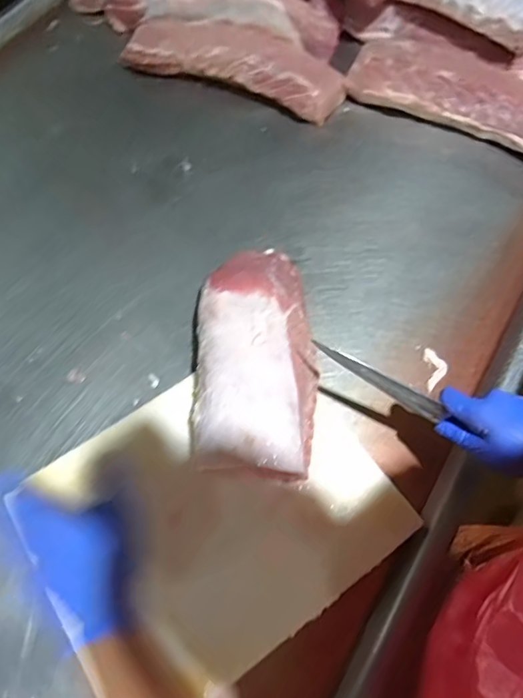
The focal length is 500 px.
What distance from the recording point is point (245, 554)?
21.39 inches

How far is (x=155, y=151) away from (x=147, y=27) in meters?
0.235

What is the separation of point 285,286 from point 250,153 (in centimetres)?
32.1

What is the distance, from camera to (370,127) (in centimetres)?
83.9

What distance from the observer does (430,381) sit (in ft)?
2.157

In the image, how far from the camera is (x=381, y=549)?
1.789 feet

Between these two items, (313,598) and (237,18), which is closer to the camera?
(313,598)

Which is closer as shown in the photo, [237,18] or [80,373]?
[80,373]

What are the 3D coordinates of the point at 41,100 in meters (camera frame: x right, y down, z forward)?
(-0.415, -0.470, 0.939)

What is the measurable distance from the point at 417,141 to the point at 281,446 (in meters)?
0.596

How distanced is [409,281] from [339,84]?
38.7cm

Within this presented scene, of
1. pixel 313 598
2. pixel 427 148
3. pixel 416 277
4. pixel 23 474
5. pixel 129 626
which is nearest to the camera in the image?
pixel 129 626

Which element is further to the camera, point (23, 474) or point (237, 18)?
point (237, 18)

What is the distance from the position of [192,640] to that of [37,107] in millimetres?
932

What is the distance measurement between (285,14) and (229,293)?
1.863 feet

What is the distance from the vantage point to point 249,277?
0.632 metres

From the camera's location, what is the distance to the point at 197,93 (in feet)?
2.930

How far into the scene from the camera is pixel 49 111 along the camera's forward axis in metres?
0.935

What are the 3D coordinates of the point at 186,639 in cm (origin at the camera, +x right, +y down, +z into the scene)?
(-7.6, 29.3, 50.0)

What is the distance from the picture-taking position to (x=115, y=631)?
32.7 centimetres

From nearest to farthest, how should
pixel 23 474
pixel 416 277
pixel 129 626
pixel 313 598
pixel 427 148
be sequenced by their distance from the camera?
pixel 129 626 < pixel 313 598 < pixel 23 474 < pixel 416 277 < pixel 427 148

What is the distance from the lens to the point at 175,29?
0.874 meters

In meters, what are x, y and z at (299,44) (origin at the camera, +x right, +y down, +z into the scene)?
(0.067, -0.532, 0.868)
